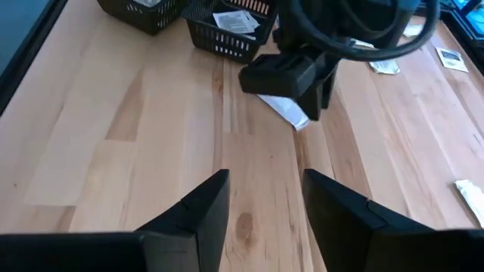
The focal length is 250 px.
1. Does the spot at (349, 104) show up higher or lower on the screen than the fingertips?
higher
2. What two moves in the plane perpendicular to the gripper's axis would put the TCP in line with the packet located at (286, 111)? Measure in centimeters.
4.1 cm right / 2.8 cm down
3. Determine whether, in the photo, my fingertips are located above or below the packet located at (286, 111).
below
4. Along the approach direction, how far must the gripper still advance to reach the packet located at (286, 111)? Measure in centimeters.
21.8 cm
